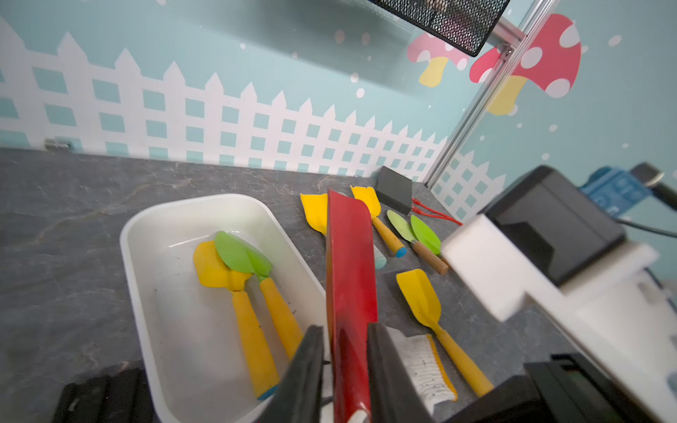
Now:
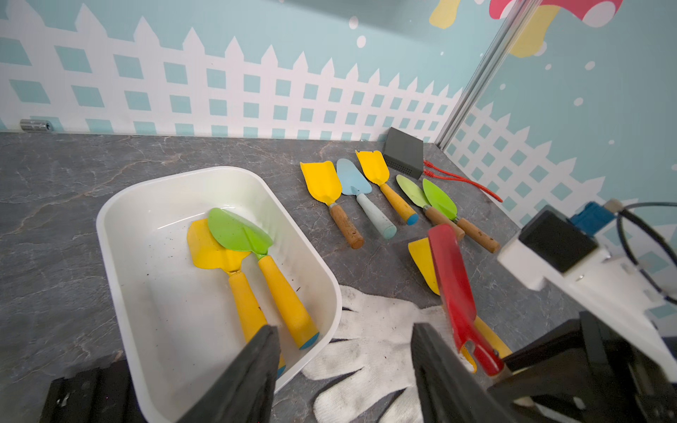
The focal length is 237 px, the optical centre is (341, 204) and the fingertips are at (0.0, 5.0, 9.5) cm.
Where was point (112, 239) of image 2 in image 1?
[133, 254]
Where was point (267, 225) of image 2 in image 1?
[268, 250]
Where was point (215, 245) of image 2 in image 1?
[221, 266]
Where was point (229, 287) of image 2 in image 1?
[232, 305]
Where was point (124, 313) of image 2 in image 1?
[143, 322]
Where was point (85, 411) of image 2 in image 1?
[93, 416]
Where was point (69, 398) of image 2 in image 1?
[78, 403]
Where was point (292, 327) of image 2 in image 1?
[289, 347]
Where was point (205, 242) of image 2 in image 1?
[211, 262]
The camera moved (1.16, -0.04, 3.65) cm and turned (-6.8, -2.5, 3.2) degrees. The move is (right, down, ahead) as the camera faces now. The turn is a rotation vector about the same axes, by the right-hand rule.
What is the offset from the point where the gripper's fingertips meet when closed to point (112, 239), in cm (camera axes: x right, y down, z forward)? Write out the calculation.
In image 1: (133, 254)
Lens distortion: small
With the camera's turn undone = (133, 254) rotated by (6.8, 2.5, -3.2) degrees = (157, 235)
Shift in x = 157 − 112 = 45 px
Pixels from centre = 157 − 341 = -184 px
Depth = (focal length × move right − pixels from centre × move ahead) ÷ shift = (237 × 1.16 − (-184) × 3.65) ÷ 45 = (274.92 − (-671.6)) ÷ 45 = 946.52 ÷ 45 = 21.0 cm
Right of the camera ≈ -20.4 cm
Down from the camera ≈ 2.9 cm
From the fingertips = (right, down, depth) − fingertips = (-20.4, 2.9, 21.0) − (0.0, 5.0, 9.5) = (-20.4, -2.1, 11.5) cm
Between the fingers? no
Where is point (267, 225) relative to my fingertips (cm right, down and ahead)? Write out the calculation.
In image 1: (268, 250)
Lens distortion: small
With the camera's turn undone = (268, 250) rotated by (6.8, 2.5, -3.2) degrees = (282, 225)
Shift in x = 282 − 267 = 15 px
Pixels from centre = 282 − 341 = -59 px
Depth = (focal length × move right − pixels from centre × move ahead) ÷ shift = (237 × 1.16 − (-59) × 3.65) ÷ 15 = (274.92 − (-215.35)) ÷ 15 = 490.27 ÷ 15 = 32.7 cm
Right of the camera ≈ -10.3 cm
Down from the camera ≈ 2.7 cm
From the fingertips = (right, down, depth) − fingertips = (-10.3, 2.7, 32.7) − (0.0, 5.0, 9.5) = (-10.3, -2.3, 23.2) cm
Between the fingers? no
